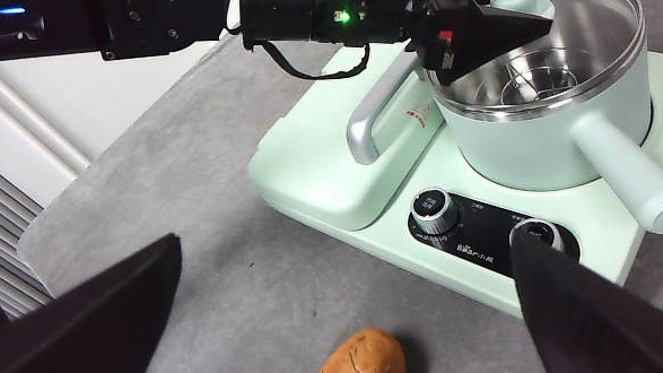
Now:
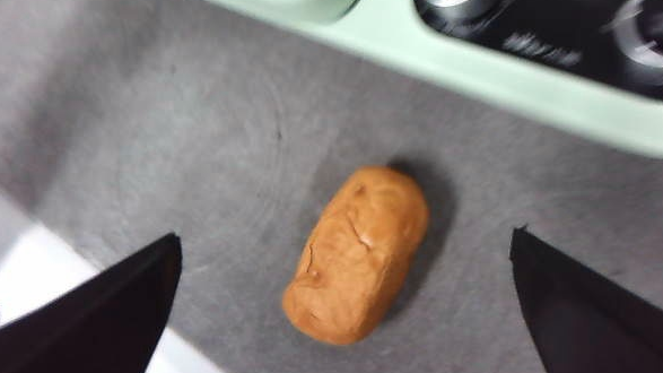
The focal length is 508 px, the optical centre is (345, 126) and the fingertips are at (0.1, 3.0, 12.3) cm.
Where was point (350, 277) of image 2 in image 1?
out of view
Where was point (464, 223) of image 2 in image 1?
out of view
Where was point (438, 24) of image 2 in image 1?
[420, 236]
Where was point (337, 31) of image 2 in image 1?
[362, 236]
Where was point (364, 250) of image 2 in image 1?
out of view
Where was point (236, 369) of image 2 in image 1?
out of view
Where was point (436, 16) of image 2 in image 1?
[419, 231]
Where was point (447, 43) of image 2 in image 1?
[424, 246]
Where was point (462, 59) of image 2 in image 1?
[432, 257]
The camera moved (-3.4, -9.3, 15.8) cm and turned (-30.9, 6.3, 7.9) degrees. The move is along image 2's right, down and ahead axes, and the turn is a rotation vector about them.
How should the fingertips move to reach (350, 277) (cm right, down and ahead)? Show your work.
Same point in image 1: out of view, so can't triangulate
Estimated depth: about 24.3 cm
Right of the camera = (x - centre x) * depth / focal length = (350 - 345) * 24.3 / 508 = 0.2 cm
Down from the camera = (y - centre y) * depth / focal length = (277 - 126) * 24.3 / 508 = 7.2 cm
From the fingertips = (right, down, depth) - fingertips = (0.2, 7.2, 24.3) - (0.1, 3.0, 12.3) = (0.1, 4.2, 12.0) cm
Would the fingertips close on that exact spot? no
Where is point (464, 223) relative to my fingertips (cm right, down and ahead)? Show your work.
Same point in image 1: out of view, so can't triangulate
Estimated depth: about 27.2 cm
Right of the camera = (x - centre x) * depth / focal length = (464 - 345) * 27.2 / 508 = 6.4 cm
Down from the camera = (y - centre y) * depth / focal length = (223 - 126) * 27.2 / 508 = 5.2 cm
From the fingertips = (right, down, depth) - fingertips = (6.4, 5.2, 27.2) - (0.1, 3.0, 12.3) = (6.3, 2.2, 14.9) cm
Would the fingertips close on that exact spot? no
